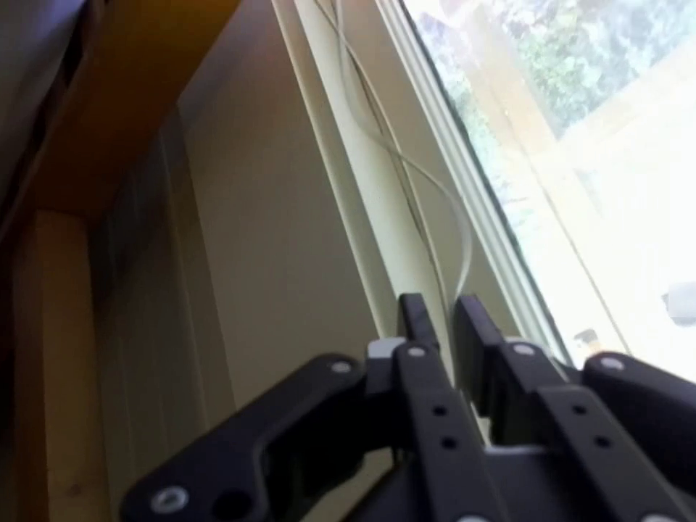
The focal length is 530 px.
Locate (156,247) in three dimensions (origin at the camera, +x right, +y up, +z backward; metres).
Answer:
(-0.199, 0.014, -0.555)

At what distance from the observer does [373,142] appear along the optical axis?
373 millimetres

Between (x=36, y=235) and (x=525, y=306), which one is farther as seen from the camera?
(x=36, y=235)

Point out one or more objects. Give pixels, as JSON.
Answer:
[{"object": "thin white cord", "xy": [429, 178]}]

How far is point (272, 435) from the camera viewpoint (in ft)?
0.319

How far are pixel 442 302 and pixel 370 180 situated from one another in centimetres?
9.2

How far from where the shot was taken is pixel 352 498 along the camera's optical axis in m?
0.288

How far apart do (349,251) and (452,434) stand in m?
0.231

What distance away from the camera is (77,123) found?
0.382 m

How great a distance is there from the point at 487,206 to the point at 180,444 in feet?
1.106

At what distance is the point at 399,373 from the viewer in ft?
0.390

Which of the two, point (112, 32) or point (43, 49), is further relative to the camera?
point (43, 49)

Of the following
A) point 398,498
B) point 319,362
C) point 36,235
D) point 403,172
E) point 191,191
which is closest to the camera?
point 398,498

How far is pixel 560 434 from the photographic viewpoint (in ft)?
0.300

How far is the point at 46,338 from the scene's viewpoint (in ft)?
1.313

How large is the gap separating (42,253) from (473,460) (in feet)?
1.447

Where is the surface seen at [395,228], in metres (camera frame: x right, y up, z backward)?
(0.030, 0.020, -0.337)

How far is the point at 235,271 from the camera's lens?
1.303 feet
